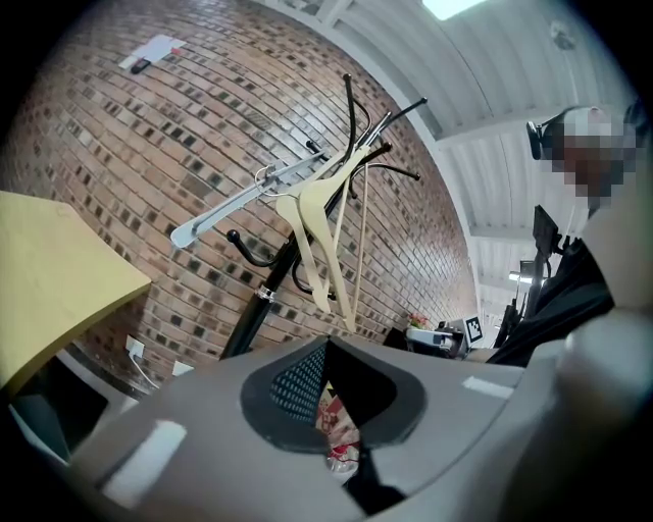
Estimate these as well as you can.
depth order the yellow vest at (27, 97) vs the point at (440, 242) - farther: No yellow vest in this image
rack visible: True
